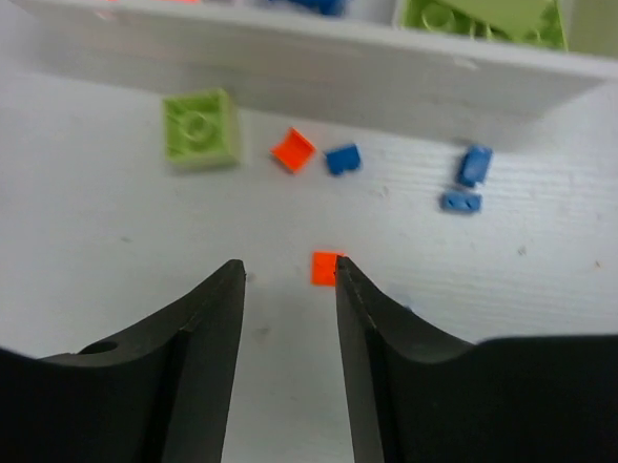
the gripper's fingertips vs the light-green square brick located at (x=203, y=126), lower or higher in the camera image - lower
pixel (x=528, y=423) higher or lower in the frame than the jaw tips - lower
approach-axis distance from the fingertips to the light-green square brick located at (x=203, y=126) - 8 cm
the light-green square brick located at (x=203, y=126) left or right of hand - left
